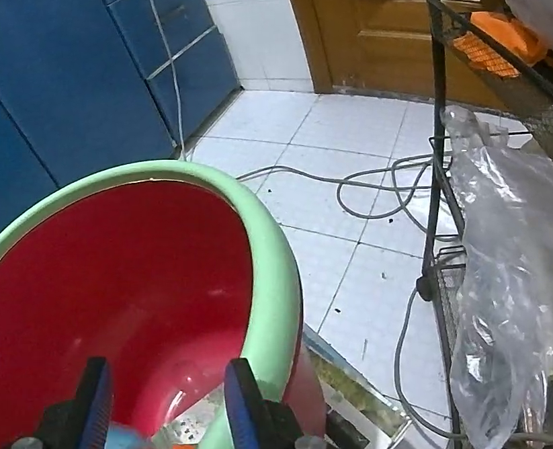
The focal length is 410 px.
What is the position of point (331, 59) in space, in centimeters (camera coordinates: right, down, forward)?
(19.3, -51.1, 122.0)

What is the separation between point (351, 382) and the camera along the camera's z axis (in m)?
0.393

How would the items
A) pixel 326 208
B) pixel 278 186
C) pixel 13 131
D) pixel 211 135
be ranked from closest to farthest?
pixel 13 131, pixel 326 208, pixel 278 186, pixel 211 135

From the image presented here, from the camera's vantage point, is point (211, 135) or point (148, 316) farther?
point (211, 135)

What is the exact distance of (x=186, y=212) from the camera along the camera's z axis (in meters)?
0.268

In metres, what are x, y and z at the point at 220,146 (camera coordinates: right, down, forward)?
(-0.163, -0.239, 1.236)

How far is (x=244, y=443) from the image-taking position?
87mm

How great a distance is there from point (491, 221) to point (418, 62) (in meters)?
0.921

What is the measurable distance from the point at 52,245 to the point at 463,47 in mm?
427

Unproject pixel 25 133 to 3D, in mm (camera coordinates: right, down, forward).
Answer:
(-526, -211, 756)

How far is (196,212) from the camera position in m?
0.262

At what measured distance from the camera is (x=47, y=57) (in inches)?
30.10

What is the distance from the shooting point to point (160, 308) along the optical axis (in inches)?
14.12

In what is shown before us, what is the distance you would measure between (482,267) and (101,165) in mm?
902

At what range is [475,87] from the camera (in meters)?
1.066

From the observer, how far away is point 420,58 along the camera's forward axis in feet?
3.574

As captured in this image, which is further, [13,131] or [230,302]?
[13,131]

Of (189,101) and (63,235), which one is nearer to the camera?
(63,235)

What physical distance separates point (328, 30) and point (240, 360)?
3.988 feet

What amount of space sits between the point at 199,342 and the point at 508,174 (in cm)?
34.0

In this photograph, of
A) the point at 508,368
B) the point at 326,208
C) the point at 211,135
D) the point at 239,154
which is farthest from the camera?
the point at 211,135

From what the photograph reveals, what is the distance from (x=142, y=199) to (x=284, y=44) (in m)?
1.139

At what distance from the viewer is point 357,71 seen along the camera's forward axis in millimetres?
1215
